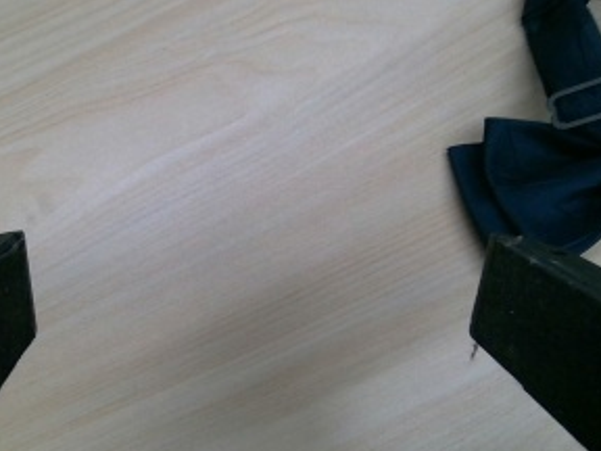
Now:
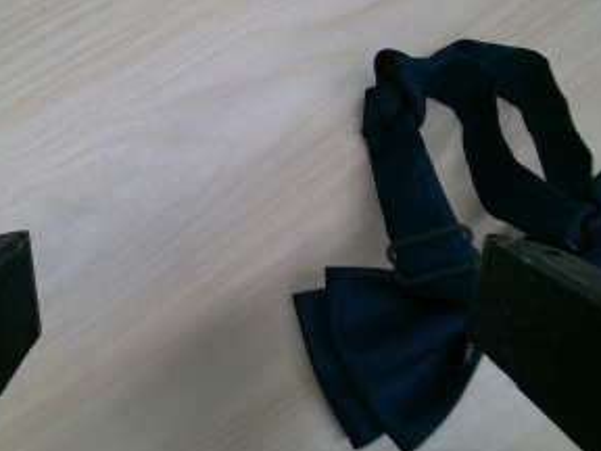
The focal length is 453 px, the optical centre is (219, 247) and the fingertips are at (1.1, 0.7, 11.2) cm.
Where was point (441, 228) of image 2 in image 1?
out of view
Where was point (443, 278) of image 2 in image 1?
out of view
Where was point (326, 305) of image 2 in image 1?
[481, 156]
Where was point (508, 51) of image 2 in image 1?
out of view
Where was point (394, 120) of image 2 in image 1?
[558, 2]
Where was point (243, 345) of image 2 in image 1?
[399, 186]
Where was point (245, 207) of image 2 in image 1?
[409, 77]
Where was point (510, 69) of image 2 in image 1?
out of view
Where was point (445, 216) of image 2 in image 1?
out of view
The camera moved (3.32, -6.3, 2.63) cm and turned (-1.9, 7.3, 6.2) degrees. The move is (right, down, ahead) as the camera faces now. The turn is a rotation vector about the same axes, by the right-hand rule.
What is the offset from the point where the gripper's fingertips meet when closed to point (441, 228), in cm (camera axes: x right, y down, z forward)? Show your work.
Match in image 1: out of view, so can't triangulate
Depth by eye ~ 12.0 cm
Right of the camera = (x - centre x) * depth / focal length = (441 - 219) * 12.0 / 453 = 5.9 cm
Down from the camera = (y - centre y) * depth / focal length = (228 - 247) * 12.0 / 453 = -0.5 cm
From the fingertips = (right, down, depth) - fingertips = (5.9, -0.5, 12.0) - (1.1, 0.7, 11.2) = (4.8, -1.2, 0.8) cm
Between the fingers? maybe
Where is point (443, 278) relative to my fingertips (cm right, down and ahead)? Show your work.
Match in image 1: out of view, so can't triangulate
Depth by eye ~ 11.7 cm
Right of the camera = (x - centre x) * depth / focal length = (443 - 219) * 11.7 / 453 = 5.8 cm
Down from the camera = (y - centre y) * depth / focal length = (278 - 247) * 11.7 / 453 = 0.8 cm
From the fingertips = (right, down, depth) - fingertips = (5.8, 0.8, 11.7) - (1.1, 0.7, 11.2) = (4.7, 0.1, 0.5) cm
Between the fingers? maybe
